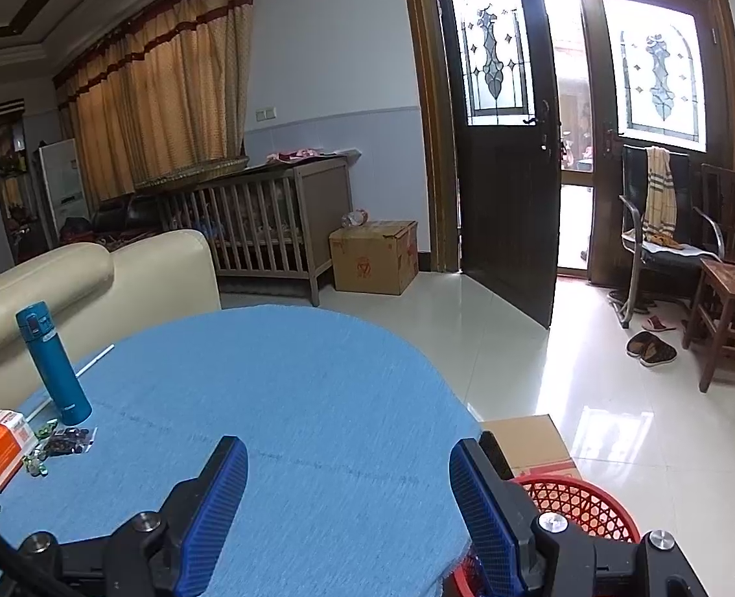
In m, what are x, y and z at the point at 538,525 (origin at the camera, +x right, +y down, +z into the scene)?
(0.039, 0.049, 0.072)

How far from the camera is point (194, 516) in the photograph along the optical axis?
75 mm

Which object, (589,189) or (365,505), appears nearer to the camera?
(365,505)

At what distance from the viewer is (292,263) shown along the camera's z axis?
2.425 metres

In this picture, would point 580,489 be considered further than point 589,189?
No

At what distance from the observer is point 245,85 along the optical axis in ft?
8.963

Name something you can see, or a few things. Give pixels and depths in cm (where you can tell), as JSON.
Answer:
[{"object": "cardboard box", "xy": [529, 441], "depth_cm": 69.4}, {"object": "open dark door", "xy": [501, 139], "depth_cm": 199.4}, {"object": "red basket", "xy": [578, 509]}]

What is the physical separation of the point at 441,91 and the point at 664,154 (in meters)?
1.474

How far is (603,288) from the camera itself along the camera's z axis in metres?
2.343

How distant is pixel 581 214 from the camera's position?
2.528 metres

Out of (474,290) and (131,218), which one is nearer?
(474,290)

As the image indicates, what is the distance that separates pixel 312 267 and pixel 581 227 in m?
1.921

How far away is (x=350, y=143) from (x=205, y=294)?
190.3 cm

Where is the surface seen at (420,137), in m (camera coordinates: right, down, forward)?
(0.362, -1.073, 2.494)

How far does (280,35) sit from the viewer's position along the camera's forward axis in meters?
2.494

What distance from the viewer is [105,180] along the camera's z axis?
3.546m

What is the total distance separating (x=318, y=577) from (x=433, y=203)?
2523 millimetres

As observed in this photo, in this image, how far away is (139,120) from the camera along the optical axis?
3103mm
